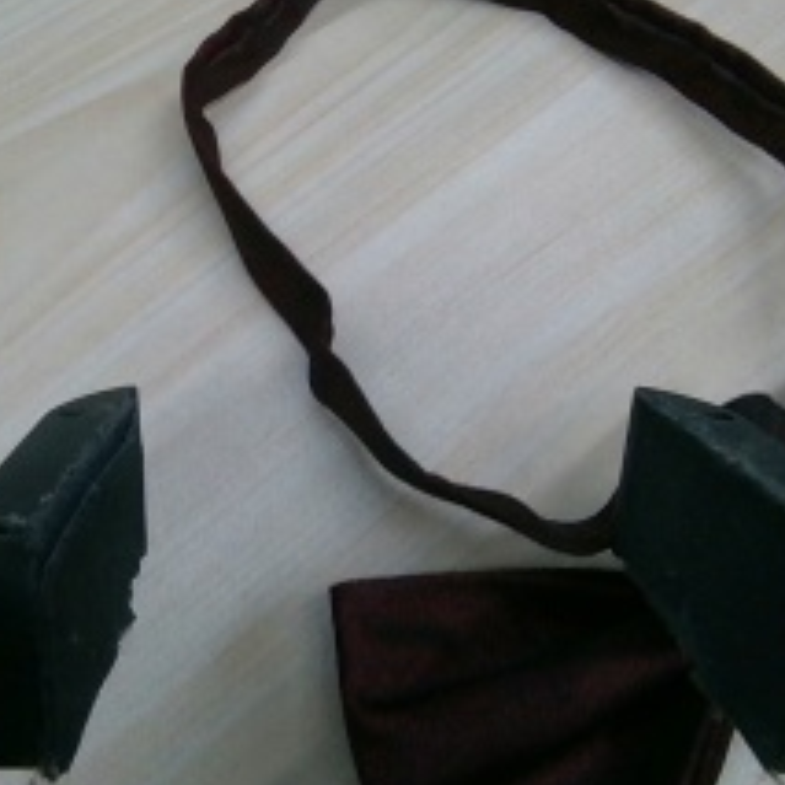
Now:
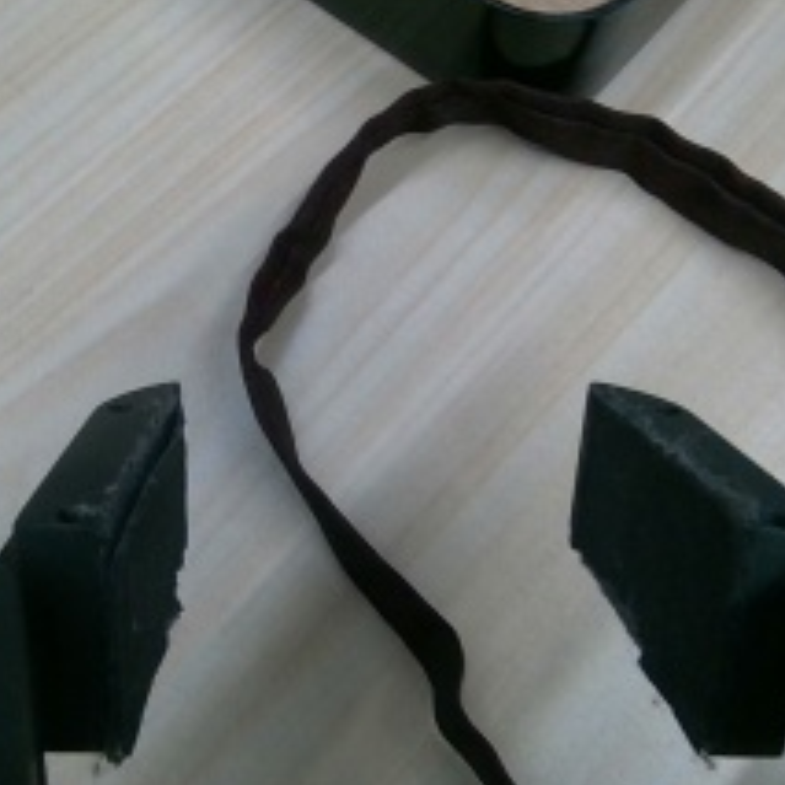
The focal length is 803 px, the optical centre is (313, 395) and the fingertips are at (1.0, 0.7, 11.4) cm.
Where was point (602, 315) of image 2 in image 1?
[512, 108]
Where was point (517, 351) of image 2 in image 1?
[435, 130]
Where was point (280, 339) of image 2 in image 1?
[228, 110]
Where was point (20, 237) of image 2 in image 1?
[25, 36]
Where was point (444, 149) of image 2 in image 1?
out of view
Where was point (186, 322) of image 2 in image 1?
[152, 100]
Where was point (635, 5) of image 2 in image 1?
out of view
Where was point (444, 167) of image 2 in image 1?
[387, 4]
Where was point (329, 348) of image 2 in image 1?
[272, 121]
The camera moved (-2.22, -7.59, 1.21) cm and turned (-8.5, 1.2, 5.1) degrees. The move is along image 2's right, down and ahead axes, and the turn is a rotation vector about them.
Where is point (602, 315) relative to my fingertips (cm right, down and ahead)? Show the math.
Match in image 1: (512, 108)
Lens distortion: small
Without the rotation = (512, 108) rotated by (8.5, -1.2, -5.1) degrees = (474, -50)
Parallax in y = -50 − 315 = -365 px
Pixels from centre = -50 − 395 = -445 px
Depth = (focal length × move down − pixels from centre × move ahead) ÷ parallax = (803 × (-7.59) − (-445) × 1.21) ÷ (-365) = (-6094.77 − (-538.45)) ÷ (-365) = -5556.32 ÷ (-365) = 15.2 cm
Right of the camera = (x − centre x) × depth ÷ focal length = (602 − 313) × 15.2 ÷ 803 = 5.5 cm
Down from the camera = (y − centre y) × depth ÷ focal length = (315 − 395) × 15.2 ÷ 803 = -1.5 cm
Offset = (right, down, depth) − fingertips = (5.5, -1.5, 15.2) − (1.0, 0.7, 11.4) = (4.5, -2.2, 3.8) cm
Between the fingers? no
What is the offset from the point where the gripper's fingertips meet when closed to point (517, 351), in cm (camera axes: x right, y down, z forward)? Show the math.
Match in image 1: (435, 130)
Lens distortion: small
Without the rotation = (435, 130) rotated by (8.5, -1.2, -5.1) degrees = (394, -19)
Parallax in y = -19 − 351 = -370 px
Pixels from centre = -19 − 395 = -414 px
Depth = (focal length × move down − pixels from centre × move ahead) ÷ parallax = (803 × (-7.59) − (-414) × 1.21) ÷ (-370) = (-6094.77 − (-500.94)) ÷ (-370) = -5593.83 ÷ (-370) = 15.1 cm
Right of the camera = (x − centre x) × depth ÷ focal length = (517 − 313) × 15.1 ÷ 803 = 3.8 cm
Down from the camera = (y − centre y) × depth ÷ focal length = (351 − 395) × 15.1 ÷ 803 = -0.8 cm
Offset = (right, down, depth) − fingertips = (3.8, -0.8, 15.1) − (1.0, 0.7, 11.4) = (2.8, -1.5, 3.7) cm
Between the fingers? no
